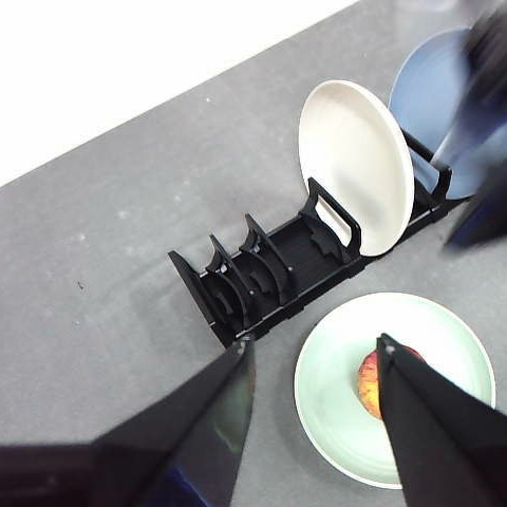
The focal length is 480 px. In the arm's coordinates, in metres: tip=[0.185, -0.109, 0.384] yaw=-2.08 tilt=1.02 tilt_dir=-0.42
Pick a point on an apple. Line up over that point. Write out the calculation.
Apple: pixel (370, 383)
Spot straight below the gripper: below the image
Gap right in the image ≈ 0.005 m
Gap up in the image ≈ 0.122 m
Image right, in the arm's axes = (cos(yaw), sin(yaw)) = (cos(-2.08), sin(-2.08)) = (-0.487, -0.873)
Image up, in the arm's axes = (-sin(yaw), cos(yaw)) = (0.873, -0.487)
Move = gap right · image right + gap up · image up = 0.005 · (-0.487, -0.873) + 0.122 · (0.873, -0.487) = (0.104, -0.064) m
Target = tip + move = (0.185, -0.109) + (0.104, -0.064) = (0.289, -0.173) m
Length of the move = √(0.104² + (-0.064)²) = 0.122 m
Lined up before moving (within 0.02 m)? 0.122 ≥ 0.02, so no
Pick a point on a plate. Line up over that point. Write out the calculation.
Plate: pixel (446, 349)
Spot straight below the gripper: below the image
Gap right in the image ≈ 0.089 m
Gap up in the image ≈ 0.177 m
Image right, in the arm's axes = (cos(yaw), sin(yaw)) = (cos(-2.08), sin(-2.08)) = (-0.487, -0.873)
Image up, in the arm's axes = (-sin(yaw), cos(yaw)) = (0.873, -0.487)
Move = gap right · image right + gap up · image up = 0.089 · (-0.487, -0.873) + 0.177 · (0.873, -0.487) = (0.111, -0.164) m
Target = tip + move = (0.185, -0.109) + (0.111, -0.164) = (0.296, -0.273) m
Length of the move = √(0.111² + (-0.164)²) = 0.198 m
Lined up before moving (within 0.02 m)? 0.198 ≥ 0.02, so no
